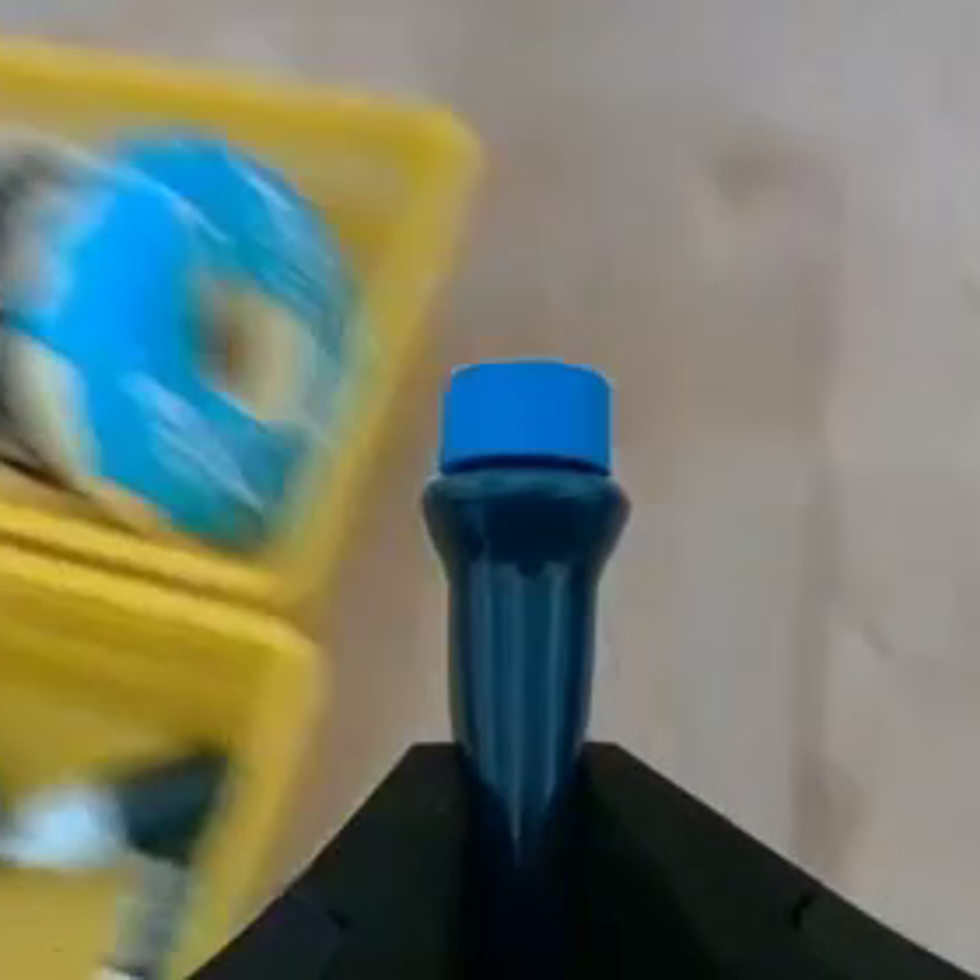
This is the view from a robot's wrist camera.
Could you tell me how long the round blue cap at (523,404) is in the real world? 0.6 in
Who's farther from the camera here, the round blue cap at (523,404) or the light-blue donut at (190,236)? the light-blue donut
